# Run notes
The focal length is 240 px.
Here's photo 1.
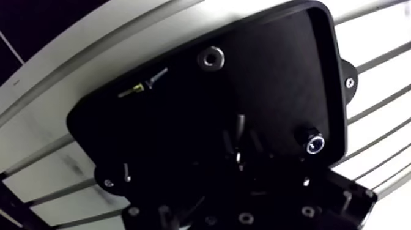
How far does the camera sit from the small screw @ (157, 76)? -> 5.9 in
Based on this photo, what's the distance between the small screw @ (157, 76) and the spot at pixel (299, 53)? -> 3.9 in
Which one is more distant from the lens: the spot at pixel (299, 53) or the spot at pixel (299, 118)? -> the spot at pixel (299, 118)
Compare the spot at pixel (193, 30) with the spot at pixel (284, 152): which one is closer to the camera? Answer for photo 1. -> the spot at pixel (193, 30)
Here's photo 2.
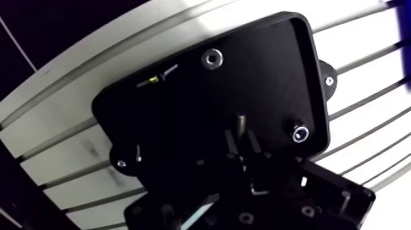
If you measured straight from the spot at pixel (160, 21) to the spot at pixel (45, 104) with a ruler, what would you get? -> 5.7 in
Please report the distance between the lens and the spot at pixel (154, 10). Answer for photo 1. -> 5.6 in
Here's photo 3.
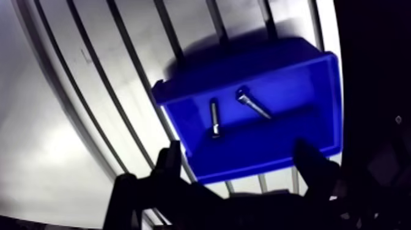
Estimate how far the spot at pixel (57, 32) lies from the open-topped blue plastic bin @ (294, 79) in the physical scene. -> 11.4 in
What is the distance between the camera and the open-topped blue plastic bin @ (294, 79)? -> 9.4 in
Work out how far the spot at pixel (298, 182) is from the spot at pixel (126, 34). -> 12.4 in
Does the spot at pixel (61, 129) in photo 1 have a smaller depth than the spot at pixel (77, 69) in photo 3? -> yes
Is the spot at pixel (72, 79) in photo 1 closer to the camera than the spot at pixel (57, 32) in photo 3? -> yes
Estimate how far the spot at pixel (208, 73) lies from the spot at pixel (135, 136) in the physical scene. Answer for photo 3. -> 6.2 in
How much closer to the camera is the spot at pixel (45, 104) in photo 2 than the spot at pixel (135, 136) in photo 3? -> 4.4 in
